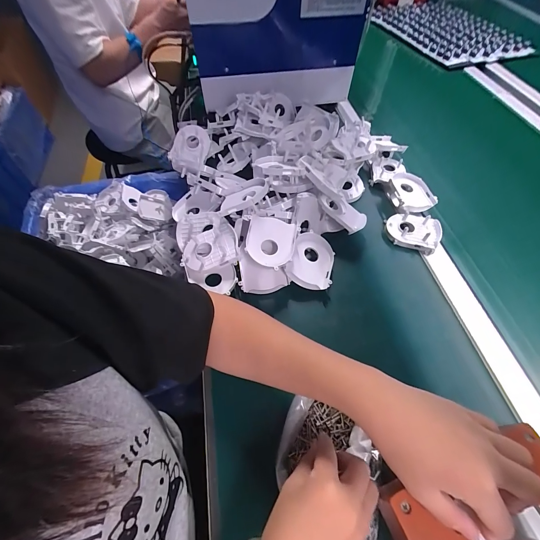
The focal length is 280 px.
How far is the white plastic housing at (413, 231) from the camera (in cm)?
46.7
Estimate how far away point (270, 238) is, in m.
0.371
